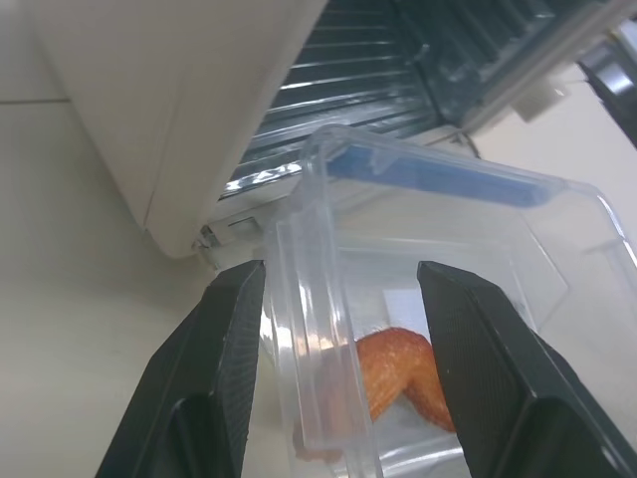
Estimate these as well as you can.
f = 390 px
Tell me how far into the scene the surface at (383,118) sits, measured from the camera.
Around 27.4 centimetres
Relative to the camera, is the surface at (551,87) farther off than the surface at (367,361)? True or false?
True
Determine whether the surface at (521,71) or the surface at (255,266) is closer to the camera.
The surface at (255,266)
Range to the surface at (427,73)?
Around 32.5 centimetres
Give me the depth of the surface at (398,88).
Around 29.2 centimetres
